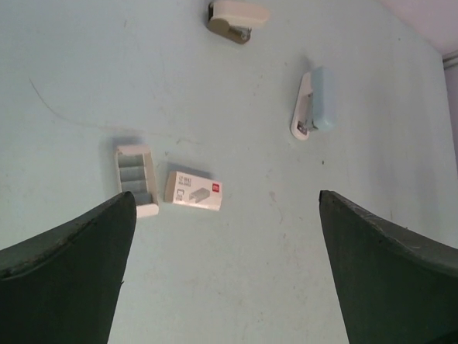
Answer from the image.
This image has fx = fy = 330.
Q1. will need to grip the small white box at (191, 190), how wide is it
Roughly is fine. Say it as you would aloud.
A1. one inch

Q2. What's the real length of the small white box at (191, 190), longest dimension? Roughly is fine. Say it as you would aloud.
A2. two inches

Q3. Checking: how far is the small white box at (191, 190) from my camera right now? Roughly is fine. Say it as you would aloud.
A3. thirteen inches

